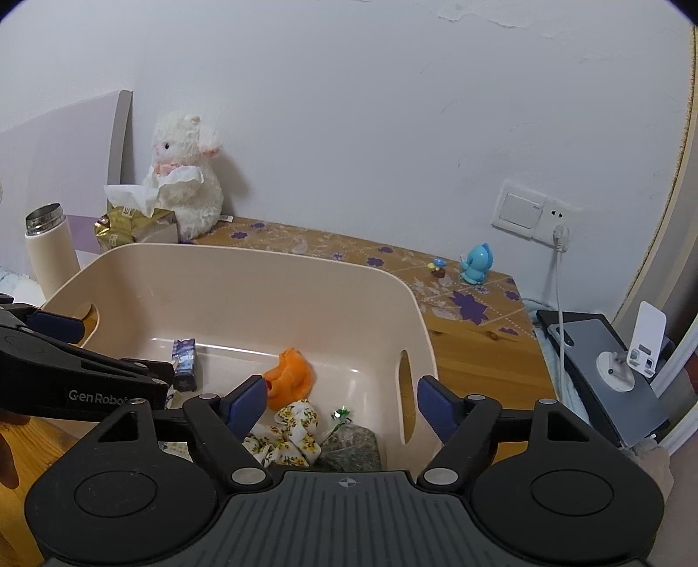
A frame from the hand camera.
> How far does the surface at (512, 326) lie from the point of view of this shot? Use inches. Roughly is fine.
18
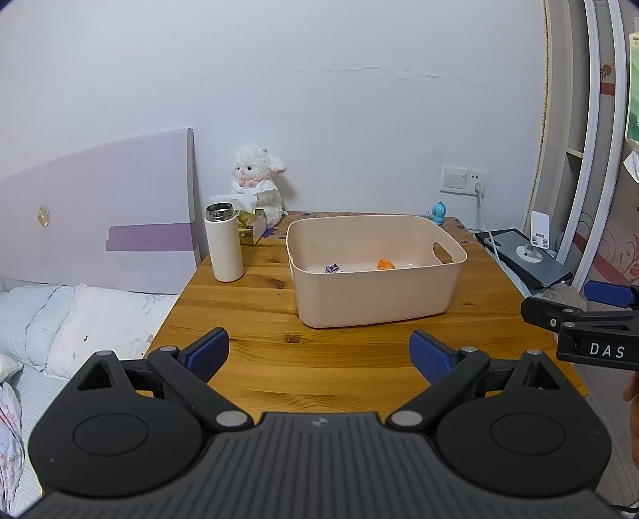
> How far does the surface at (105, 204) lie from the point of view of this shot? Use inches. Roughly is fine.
31
